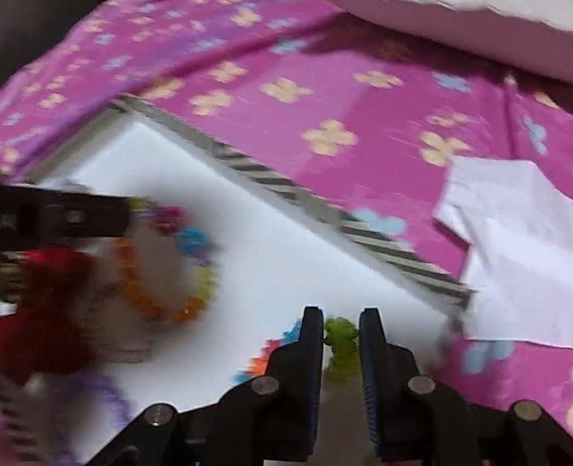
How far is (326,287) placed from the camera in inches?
7.58

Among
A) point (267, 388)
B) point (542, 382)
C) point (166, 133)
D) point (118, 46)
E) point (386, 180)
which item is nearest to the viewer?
point (267, 388)

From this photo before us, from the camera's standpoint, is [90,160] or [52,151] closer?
[52,151]

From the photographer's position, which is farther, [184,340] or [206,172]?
[206,172]

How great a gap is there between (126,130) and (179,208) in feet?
0.444

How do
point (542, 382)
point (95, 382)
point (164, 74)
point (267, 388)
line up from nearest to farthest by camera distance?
point (267, 388)
point (542, 382)
point (95, 382)
point (164, 74)

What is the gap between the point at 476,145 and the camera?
0.249m

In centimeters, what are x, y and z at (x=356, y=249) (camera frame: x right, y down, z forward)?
(3.9, 0.9, 19.0)

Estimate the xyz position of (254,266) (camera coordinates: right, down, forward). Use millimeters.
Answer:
(-19, 20, 206)

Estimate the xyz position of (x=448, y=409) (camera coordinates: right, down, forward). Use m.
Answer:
(0.035, 0.040, 0.064)

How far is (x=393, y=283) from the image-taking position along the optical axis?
18.6 centimetres

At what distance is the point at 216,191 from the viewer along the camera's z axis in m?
0.243

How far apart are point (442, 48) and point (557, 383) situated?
37.5 centimetres

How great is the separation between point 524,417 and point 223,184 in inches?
8.93

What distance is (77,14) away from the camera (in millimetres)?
988

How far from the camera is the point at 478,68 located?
316 mm

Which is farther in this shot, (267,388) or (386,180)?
(386,180)

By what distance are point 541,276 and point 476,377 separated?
0.070 m

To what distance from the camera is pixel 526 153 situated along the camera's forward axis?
219 mm

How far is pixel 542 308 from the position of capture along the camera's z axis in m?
0.152

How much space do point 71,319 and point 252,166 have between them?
0.515 ft

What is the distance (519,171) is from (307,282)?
16.7 cm

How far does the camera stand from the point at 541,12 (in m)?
0.198
